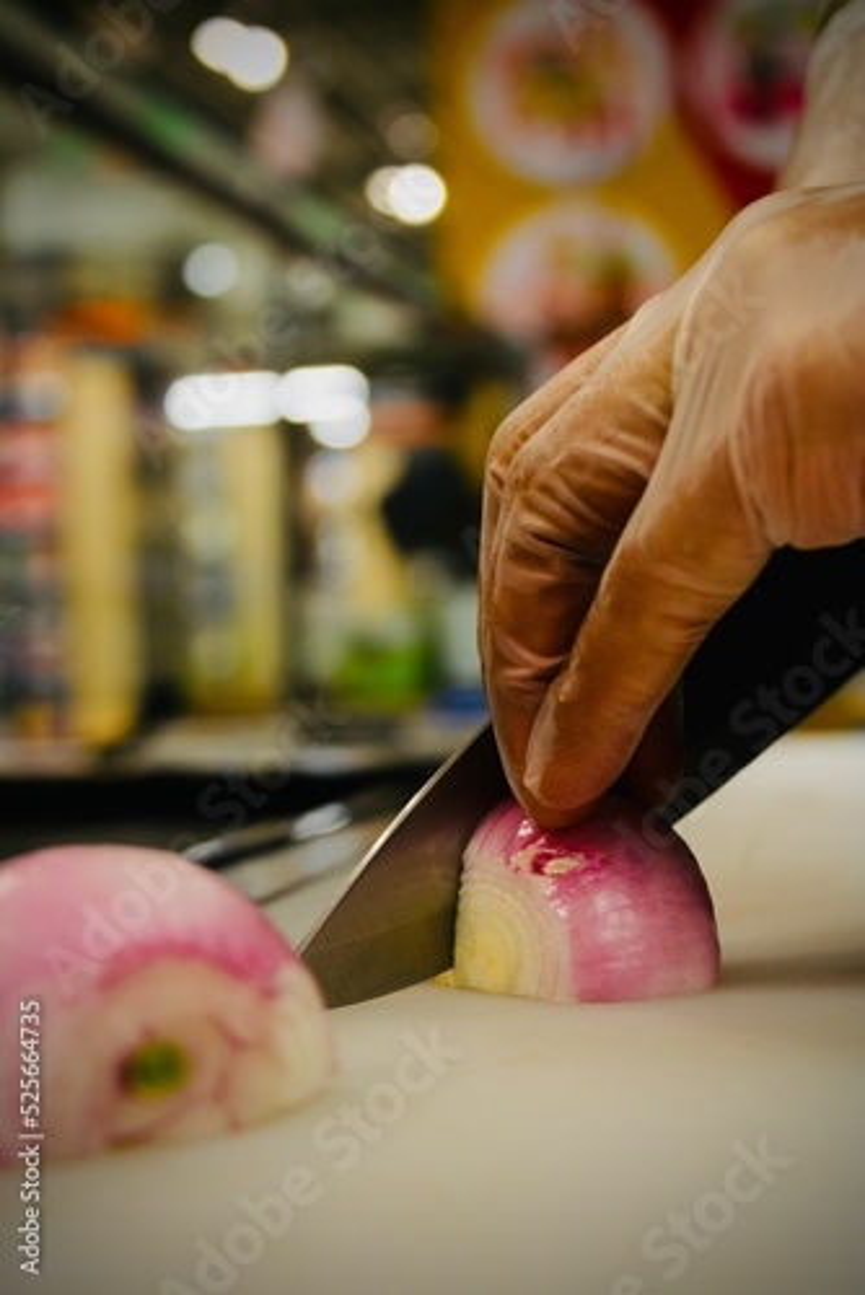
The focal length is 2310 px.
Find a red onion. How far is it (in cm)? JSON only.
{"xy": [584, 910], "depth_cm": 44.7}
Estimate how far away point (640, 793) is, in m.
0.488
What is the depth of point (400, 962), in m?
0.464
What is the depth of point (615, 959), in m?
0.446
